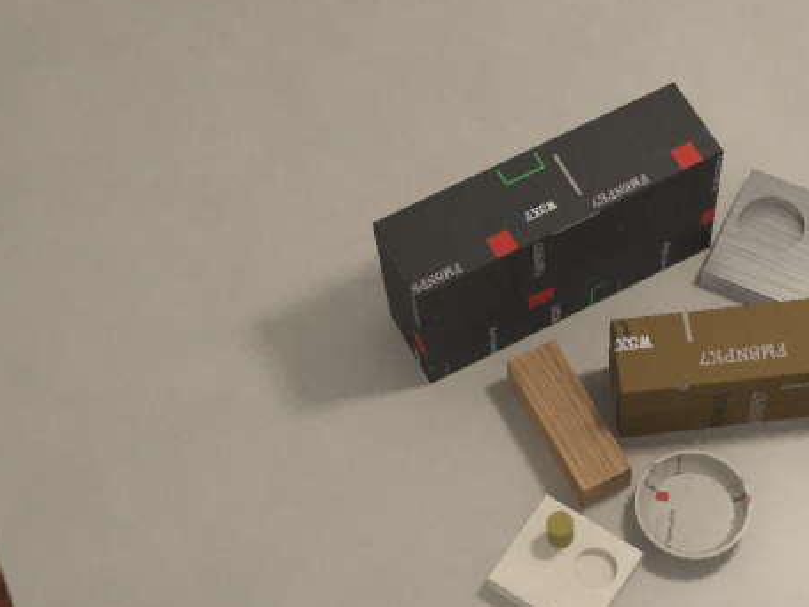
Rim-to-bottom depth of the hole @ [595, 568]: 0.6 cm
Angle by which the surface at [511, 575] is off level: 0°
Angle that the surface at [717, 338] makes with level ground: 0°
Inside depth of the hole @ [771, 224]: 1.0 cm
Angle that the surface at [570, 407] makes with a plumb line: 90°
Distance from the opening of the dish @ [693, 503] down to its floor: 1.6 cm
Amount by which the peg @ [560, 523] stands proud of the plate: 2.2 cm
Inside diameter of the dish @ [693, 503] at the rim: 7.0 cm
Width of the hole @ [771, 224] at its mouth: 4.6 cm
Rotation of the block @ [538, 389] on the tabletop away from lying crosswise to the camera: 64°
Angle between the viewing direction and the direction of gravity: 29°
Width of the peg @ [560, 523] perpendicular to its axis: 1.7 cm
